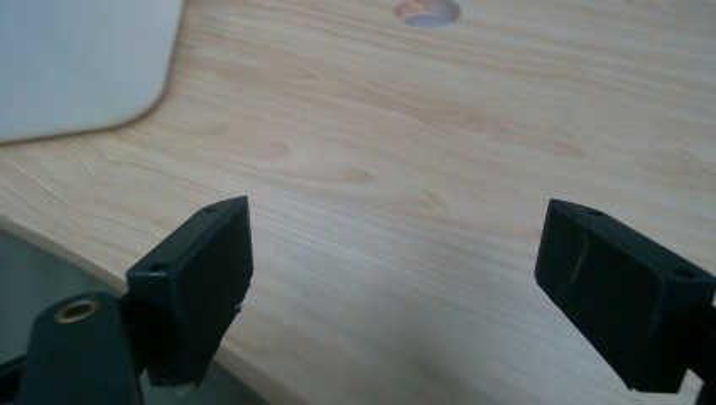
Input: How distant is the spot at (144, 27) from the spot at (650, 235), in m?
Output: Looks like 0.319 meters.
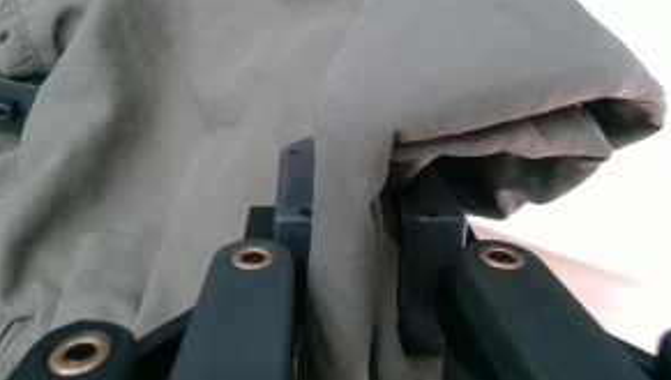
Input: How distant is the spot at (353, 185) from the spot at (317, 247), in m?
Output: Looks like 0.011 meters.
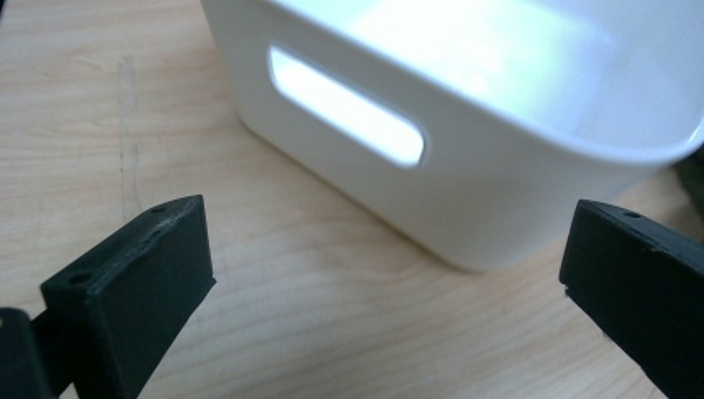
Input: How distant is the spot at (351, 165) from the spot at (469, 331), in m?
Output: Looks like 0.090 meters.
